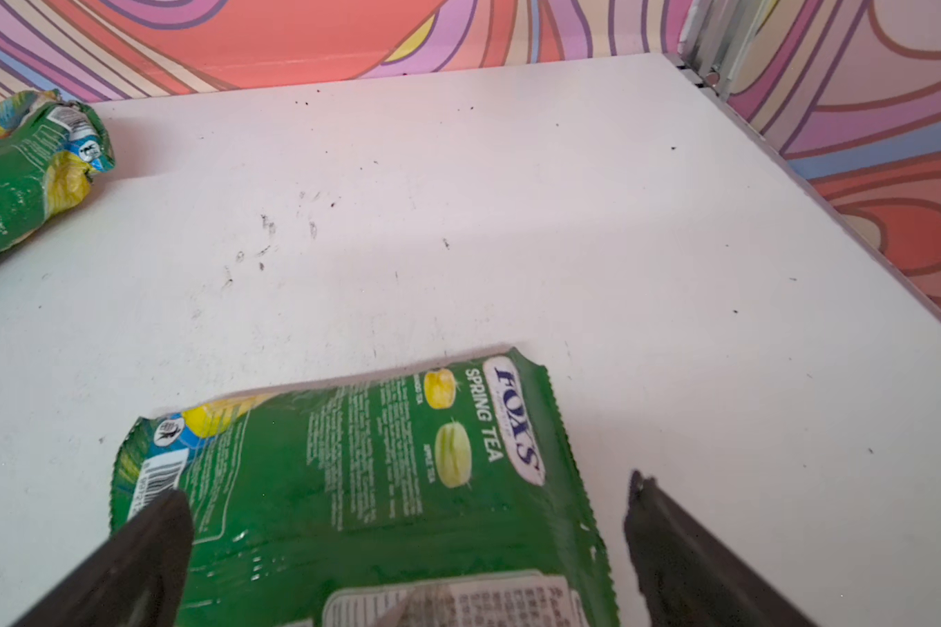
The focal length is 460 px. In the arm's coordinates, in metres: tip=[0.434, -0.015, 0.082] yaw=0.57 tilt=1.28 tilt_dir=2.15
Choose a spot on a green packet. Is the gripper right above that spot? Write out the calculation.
Green packet: pixel (338, 466)
Going straight down, the gripper lands at: (410, 567)
Gap right in the image ≈ -0.023 m
Gap up in the image ≈ 0.028 m
Image right, in the arm's axes = (cos(yaw), sin(yaw)) = (cos(0.57), sin(0.57)) = (0.842, 0.540)
Image up, in the arm's axes = (-sin(yaw), cos(yaw)) = (-0.540, 0.842)
Move = gap right × image right + gap up × image up = -0.023 × (0.842, 0.540) + 0.028 × (-0.540, 0.842) = (-0.034, 0.011) m
Goal = tip + move = (0.434, -0.015) + (-0.034, 0.011) = (0.400, -0.004) m
Length of the move = √((-0.034)² + 0.011²) = 0.036 m
Lined up (within 0.02 m)? 0.036 ≥ 0.02, so no
